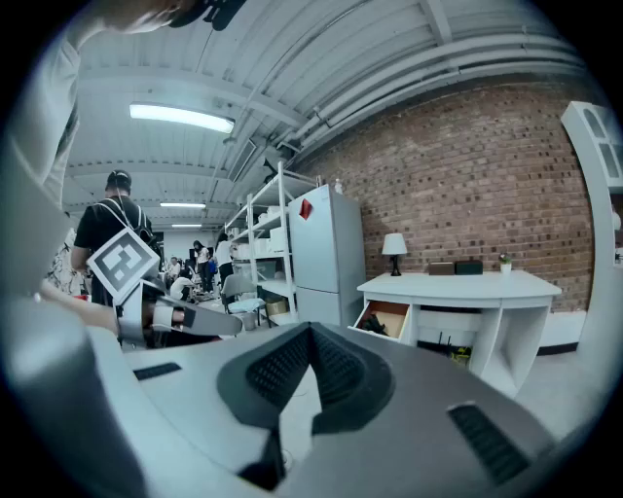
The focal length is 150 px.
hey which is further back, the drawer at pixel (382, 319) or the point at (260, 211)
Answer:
The point at (260, 211)
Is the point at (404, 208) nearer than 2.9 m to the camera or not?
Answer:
Yes
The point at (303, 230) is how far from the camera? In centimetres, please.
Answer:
Approximately 130.9 cm
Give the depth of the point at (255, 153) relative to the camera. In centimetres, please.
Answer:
Approximately 202.8 cm
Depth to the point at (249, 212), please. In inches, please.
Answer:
Approximately 84.7 in
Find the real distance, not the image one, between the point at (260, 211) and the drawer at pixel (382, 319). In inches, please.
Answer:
Approximately 92.4 in
